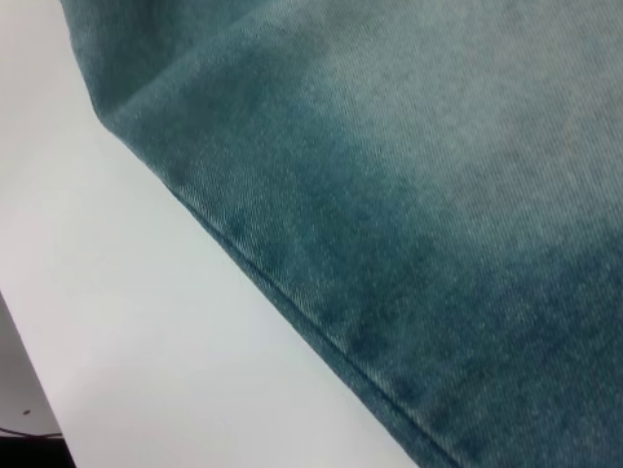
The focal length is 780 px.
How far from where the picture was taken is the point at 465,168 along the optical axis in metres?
0.24

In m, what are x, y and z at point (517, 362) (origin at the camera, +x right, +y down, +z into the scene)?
(0.057, 0.035, 0.218)

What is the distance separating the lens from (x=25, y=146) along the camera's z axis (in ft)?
1.19

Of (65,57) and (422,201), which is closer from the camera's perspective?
(422,201)

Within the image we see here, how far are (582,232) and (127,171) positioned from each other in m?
0.18

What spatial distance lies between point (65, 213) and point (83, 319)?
1.98 inches

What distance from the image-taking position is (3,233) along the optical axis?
0.36 meters

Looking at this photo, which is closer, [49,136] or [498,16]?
[498,16]

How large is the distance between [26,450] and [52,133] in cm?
63.3

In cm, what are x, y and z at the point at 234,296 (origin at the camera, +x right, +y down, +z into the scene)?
(-2.7, 2.2, 27.7)

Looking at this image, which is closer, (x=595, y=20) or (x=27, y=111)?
(x=595, y=20)

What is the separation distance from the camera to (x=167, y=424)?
0.28 metres

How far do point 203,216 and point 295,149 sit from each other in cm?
4.4

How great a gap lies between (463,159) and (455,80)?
28 millimetres

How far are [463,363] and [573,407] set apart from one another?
3.1cm

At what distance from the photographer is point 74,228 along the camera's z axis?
33.1 cm

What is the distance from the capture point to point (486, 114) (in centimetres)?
24.3

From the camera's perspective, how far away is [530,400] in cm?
21.4

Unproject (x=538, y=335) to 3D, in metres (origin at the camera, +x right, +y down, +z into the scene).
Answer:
(0.062, 0.028, 0.218)

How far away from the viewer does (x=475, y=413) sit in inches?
8.65

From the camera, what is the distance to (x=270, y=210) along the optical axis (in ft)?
0.90
